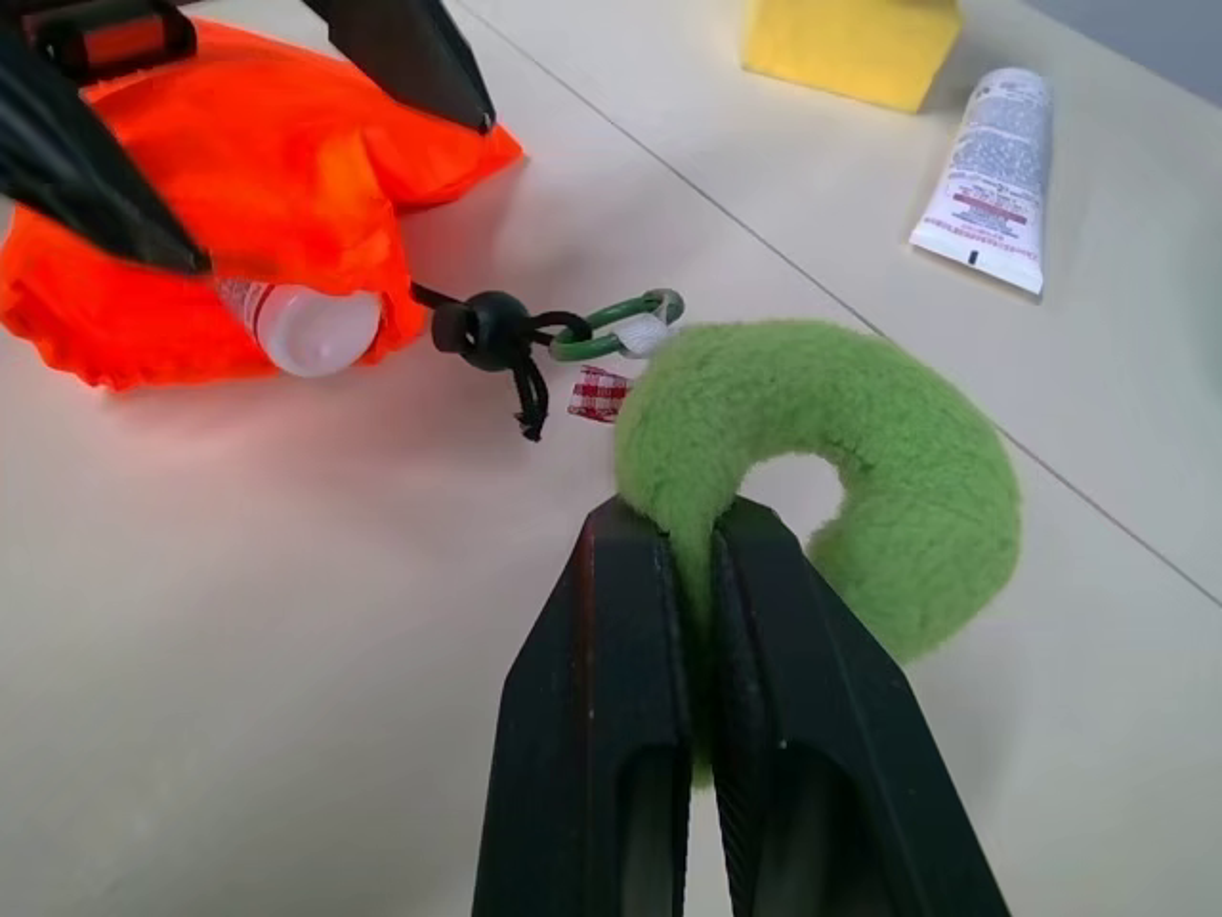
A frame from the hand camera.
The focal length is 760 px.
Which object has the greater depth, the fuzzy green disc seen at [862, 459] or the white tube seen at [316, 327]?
white tube
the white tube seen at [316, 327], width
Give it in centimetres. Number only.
3.3
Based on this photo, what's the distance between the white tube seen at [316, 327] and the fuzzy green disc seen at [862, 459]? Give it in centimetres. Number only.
15.2
